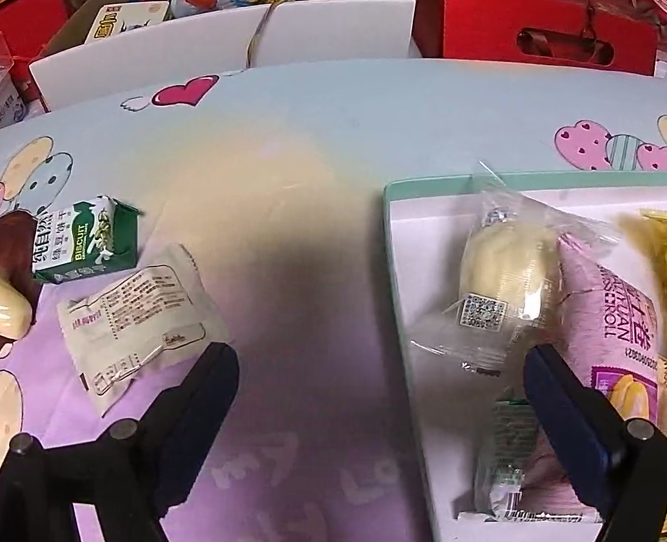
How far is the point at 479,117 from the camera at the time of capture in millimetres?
269

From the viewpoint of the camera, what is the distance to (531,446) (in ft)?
0.427

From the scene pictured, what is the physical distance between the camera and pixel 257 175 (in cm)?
24.1

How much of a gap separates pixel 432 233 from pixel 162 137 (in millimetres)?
204

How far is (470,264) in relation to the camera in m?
0.167

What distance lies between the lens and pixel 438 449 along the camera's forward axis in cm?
15.9

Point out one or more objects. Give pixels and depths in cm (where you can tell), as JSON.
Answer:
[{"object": "bench", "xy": [315, 210], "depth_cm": 22.7}, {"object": "clear-wrapped bun", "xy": [505, 275]}, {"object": "white packet", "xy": [142, 321], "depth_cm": 17.6}, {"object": "white tray", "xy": [398, 262]}, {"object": "pink roll packet", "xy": [626, 346], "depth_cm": 10.9}, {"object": "green biscuit carton", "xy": [86, 240], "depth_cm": 19.5}]

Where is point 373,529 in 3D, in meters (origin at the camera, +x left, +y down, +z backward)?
(-0.014, 0.111, -0.144)

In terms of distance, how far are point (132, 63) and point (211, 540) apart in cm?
38.7

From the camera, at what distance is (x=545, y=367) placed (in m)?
0.093

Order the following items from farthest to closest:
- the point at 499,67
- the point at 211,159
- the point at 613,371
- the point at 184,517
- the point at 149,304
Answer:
the point at 499,67 > the point at 211,159 > the point at 149,304 > the point at 184,517 > the point at 613,371

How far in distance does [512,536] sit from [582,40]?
1.646 ft

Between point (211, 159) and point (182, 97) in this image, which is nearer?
point (211, 159)

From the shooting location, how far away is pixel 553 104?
27.8 centimetres

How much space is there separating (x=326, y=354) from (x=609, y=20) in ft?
1.641

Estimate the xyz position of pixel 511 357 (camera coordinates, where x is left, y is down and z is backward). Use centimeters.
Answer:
(-7.8, 4.0, -16.1)

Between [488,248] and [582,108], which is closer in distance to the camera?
[488,248]

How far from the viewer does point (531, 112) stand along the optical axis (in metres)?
0.272
